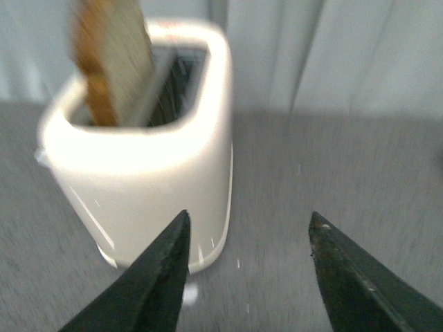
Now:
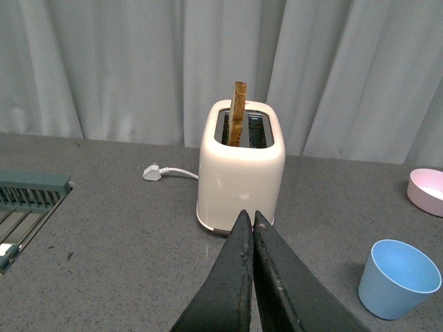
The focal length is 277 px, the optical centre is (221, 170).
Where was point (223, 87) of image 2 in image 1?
hidden
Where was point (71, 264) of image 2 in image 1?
out of view
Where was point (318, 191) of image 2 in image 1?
[308, 175]
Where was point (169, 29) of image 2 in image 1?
out of view
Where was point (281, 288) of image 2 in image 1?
on the gripper
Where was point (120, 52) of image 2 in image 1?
out of view
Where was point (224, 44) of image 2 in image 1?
out of view
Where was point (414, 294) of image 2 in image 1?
out of view
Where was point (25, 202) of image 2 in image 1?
out of view
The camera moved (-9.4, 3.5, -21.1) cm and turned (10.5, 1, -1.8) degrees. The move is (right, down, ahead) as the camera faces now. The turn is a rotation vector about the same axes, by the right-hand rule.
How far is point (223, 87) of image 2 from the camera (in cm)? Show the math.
In image 1: hidden, so can't triangulate
Estimated depth ~ 63.2 cm
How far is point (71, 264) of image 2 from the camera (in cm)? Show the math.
In image 1: out of view, so can't triangulate
Estimated depth ~ 40.6 cm
